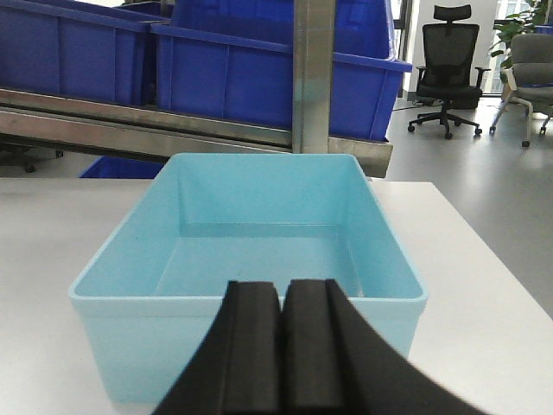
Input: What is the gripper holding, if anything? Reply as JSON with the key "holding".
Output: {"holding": null}
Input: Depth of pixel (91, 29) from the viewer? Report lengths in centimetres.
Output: approximately 71.8 cm
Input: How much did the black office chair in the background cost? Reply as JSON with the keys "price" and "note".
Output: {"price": null, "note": "The photo doesn't show what the chair cost, so I can't tell."}
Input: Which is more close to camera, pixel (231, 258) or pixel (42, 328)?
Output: pixel (42, 328)
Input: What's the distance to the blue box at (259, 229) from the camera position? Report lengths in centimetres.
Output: approximately 56.2 cm
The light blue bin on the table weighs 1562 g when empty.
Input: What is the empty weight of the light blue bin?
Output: The light blue bin weighs 1562 g when empty.
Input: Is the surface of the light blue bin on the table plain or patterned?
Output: The light blue bin has a plain surface with no pattern.
